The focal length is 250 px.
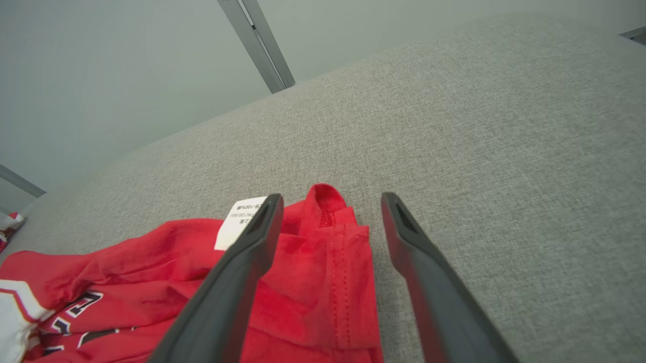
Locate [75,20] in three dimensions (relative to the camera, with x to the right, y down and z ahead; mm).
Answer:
(-499, -323, 466)

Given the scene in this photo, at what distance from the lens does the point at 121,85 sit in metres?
0.573

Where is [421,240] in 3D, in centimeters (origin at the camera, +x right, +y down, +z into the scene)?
(3.2, 2.0, 8.2)

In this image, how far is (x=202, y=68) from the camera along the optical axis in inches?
22.33

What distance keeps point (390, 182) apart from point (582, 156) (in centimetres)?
11.4

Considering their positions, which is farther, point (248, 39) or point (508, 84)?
point (248, 39)

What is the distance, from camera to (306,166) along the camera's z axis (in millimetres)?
215

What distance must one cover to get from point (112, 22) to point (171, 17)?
122 mm

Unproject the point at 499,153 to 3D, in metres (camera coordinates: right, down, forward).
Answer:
(0.115, -0.018, 0.162)

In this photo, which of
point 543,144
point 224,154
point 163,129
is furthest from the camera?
point 163,129

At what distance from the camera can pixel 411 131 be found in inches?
7.87

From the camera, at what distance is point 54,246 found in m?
0.275

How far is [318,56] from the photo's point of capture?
0.548 m

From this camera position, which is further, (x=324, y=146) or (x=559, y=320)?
(x=324, y=146)

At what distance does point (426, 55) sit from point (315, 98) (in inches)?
5.21

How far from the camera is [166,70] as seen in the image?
0.561m

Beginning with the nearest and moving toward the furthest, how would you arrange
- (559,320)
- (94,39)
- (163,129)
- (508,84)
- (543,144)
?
1. (559,320)
2. (543,144)
3. (508,84)
4. (94,39)
5. (163,129)

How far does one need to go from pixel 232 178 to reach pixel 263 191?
44 millimetres

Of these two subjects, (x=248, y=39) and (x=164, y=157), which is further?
(x=248, y=39)

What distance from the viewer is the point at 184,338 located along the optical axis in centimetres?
5.4

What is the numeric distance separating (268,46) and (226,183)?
0.430 metres

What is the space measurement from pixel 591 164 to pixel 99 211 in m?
0.456

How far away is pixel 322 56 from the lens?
548 millimetres
